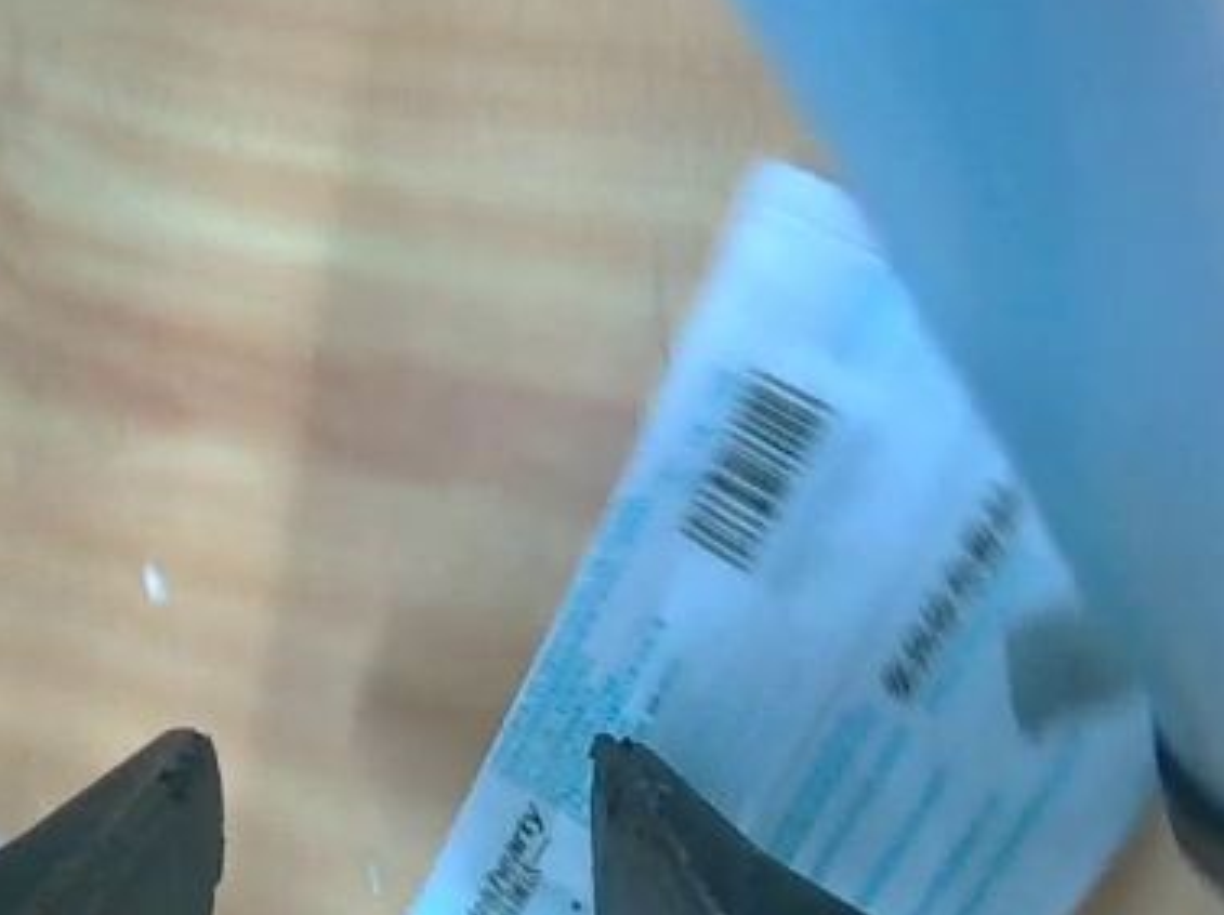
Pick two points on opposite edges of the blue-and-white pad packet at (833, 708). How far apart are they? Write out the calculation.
True size ≈ 5.9 cm
Endpoints: (574, 587), (1121, 842)
Size in pixels = sqrt((1121 - 574)^2 + (842 - 587)^2) = 604 px
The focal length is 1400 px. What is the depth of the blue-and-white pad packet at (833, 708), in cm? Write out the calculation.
Depth = focal length * true size / size in pixels = 1400 * 5.9 / 604 = 13.7 cm
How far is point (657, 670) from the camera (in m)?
0.15
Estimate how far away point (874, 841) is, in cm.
13.9
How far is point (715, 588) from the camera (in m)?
0.14
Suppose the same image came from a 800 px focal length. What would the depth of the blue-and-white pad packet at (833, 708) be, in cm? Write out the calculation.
Depth = focal length * true size / size in pixels = 800 * 5.9 / 604 = 7.8 cm
